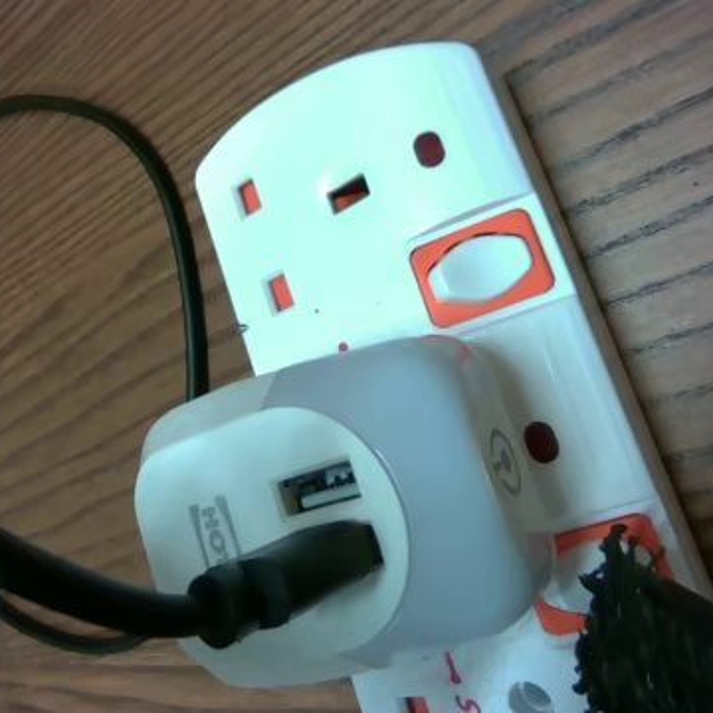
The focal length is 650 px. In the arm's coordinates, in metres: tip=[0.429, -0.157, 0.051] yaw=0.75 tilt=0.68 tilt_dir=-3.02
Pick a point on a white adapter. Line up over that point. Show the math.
White adapter: pixel (363, 436)
Spot straight below the gripper: (284, 589)
Gap right in the image ≈ 0.012 m
Gap up in the image ≈ 0.024 m
Image right, in the arm's axes = (cos(yaw), sin(yaw)) = (cos(0.75), sin(0.75)) = (0.732, 0.682)
Image up, in the arm's axes = (-sin(yaw), cos(yaw)) = (-0.682, 0.732)
Move = gap right × image right + gap up × image up = 0.012 × (0.732, 0.682) + 0.024 × (-0.682, 0.732) = (-0.008, 0.026) m
Target = tip + move = (0.429, -0.157) + (-0.008, 0.026) = (0.421, -0.131) m
Distance to move = √((-0.008)² + 0.026²) = 0.027 m
Lined up before moving (within 0.02 m)? 0.027 ≥ 0.02, so no
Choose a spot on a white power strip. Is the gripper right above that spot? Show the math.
White power strip: pixel (391, 236)
Spot straight below the gripper: (284, 589)
Gap right in the image ≈ 0.001 m
Gap up in the image ≈ 0.055 m
Image right, in the arm's axes = (cos(yaw), sin(yaw)) = (cos(0.75), sin(0.75)) = (0.732, 0.682)
Image up, in the arm's axes = (-sin(yaw), cos(yaw)) = (-0.682, 0.732)
Move = gap right × image right + gap up × image up = 0.001 × (0.732, 0.682) + 0.055 × (-0.682, 0.732) = (-0.037, 0.041) m
Target = tip + move = (0.429, -0.157) + (-0.037, 0.041) = (0.392, -0.116) m
Distance to move = √((-0.037)² + 0.041²) = 0.055 m
Lined up (within 0.02 m)? 0.055 ≥ 0.02, so no
